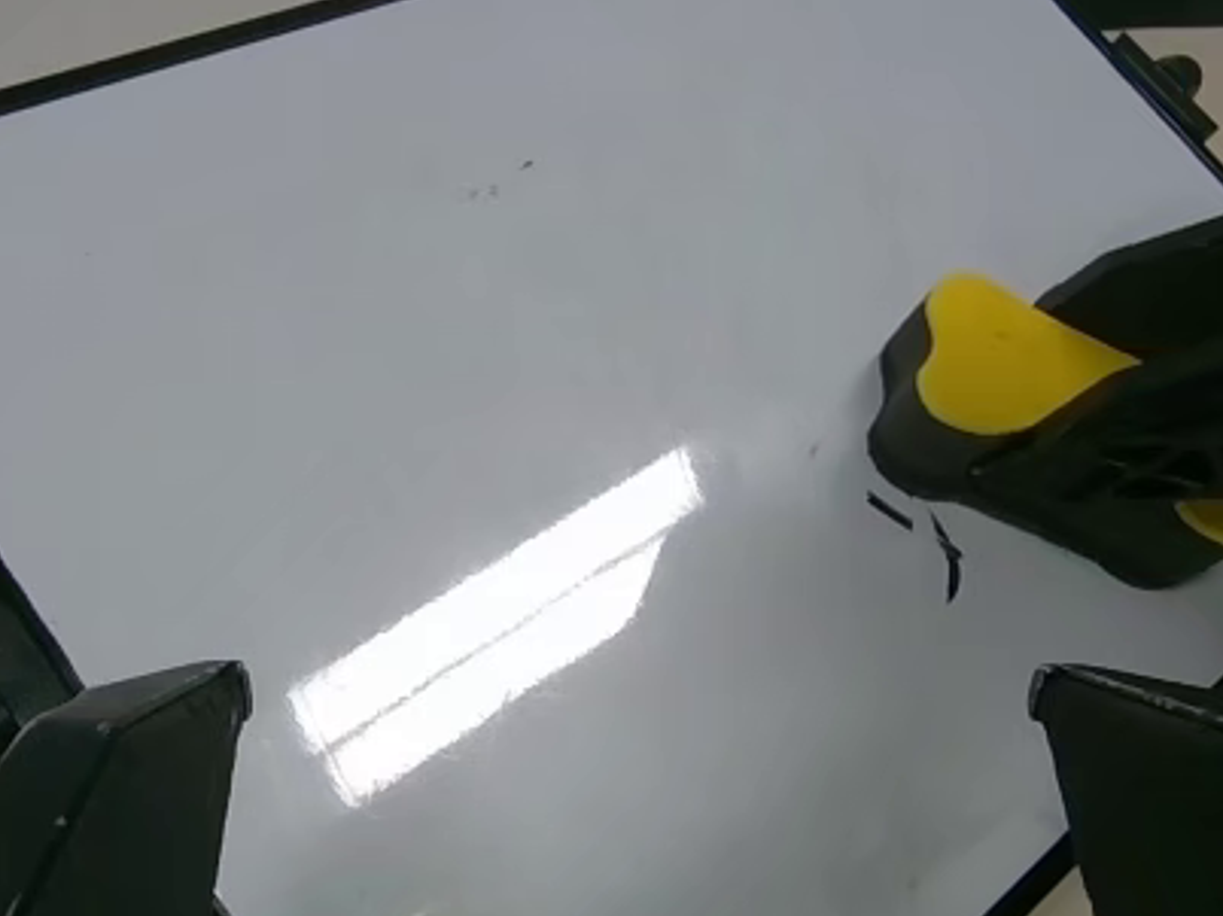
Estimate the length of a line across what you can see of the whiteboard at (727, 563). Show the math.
Real size ≈ 19.3 cm
Endpoints: (328, 21), (983, 911)
Size in pixels = √((983 − 328)² + (911 − 21)²) = 1105 px
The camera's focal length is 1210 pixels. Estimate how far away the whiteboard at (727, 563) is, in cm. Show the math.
Distance = focal length × real size / size in pixels = 1210 × 19.3 / 1105 = 21.1 cm
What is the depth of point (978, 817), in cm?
19.3
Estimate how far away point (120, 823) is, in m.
0.075
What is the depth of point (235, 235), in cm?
19.7
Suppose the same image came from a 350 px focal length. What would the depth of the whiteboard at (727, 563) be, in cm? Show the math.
Distance = focal length × real size / size in pixels = 350 × 19.3 / 1105 = 6.1 cm
